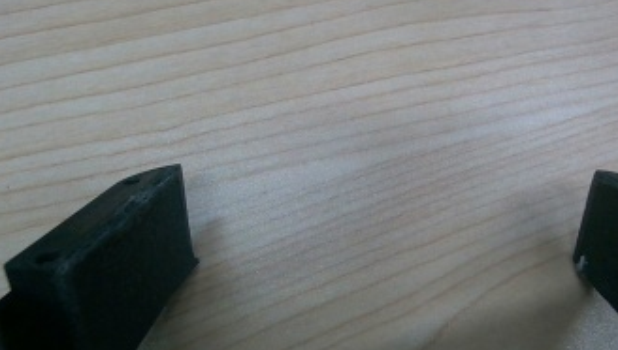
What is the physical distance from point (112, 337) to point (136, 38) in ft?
0.32

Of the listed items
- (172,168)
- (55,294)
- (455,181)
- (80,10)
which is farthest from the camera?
(80,10)

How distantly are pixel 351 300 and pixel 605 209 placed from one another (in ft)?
0.18

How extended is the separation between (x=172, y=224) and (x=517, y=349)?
7.8cm

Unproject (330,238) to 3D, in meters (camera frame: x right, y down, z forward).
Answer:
(0.006, 0.015, 0.101)

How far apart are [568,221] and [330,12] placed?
0.304 feet

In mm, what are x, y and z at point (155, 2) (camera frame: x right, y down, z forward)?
(-49, -56, 136)

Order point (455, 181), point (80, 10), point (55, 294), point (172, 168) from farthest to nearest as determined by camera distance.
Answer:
point (80, 10) → point (455, 181) → point (172, 168) → point (55, 294)

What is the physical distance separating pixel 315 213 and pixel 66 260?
5.7 cm

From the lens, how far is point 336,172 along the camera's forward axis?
0.11m

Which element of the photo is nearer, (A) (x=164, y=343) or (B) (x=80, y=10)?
(A) (x=164, y=343)

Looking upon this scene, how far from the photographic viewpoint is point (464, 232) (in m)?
0.10

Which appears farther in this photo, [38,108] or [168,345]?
[38,108]

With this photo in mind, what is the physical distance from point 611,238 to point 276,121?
0.274ft

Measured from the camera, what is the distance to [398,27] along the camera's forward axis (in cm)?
12.7

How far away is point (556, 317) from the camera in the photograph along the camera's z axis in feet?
0.29

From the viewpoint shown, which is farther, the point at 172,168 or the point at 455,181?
the point at 455,181

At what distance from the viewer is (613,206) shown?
0.07 meters

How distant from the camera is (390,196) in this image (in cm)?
10.4

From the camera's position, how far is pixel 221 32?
13.0cm

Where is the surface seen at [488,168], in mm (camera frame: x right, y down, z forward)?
(48, -2, 105)

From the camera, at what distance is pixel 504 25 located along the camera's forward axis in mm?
124

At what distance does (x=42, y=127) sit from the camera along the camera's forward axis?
119mm
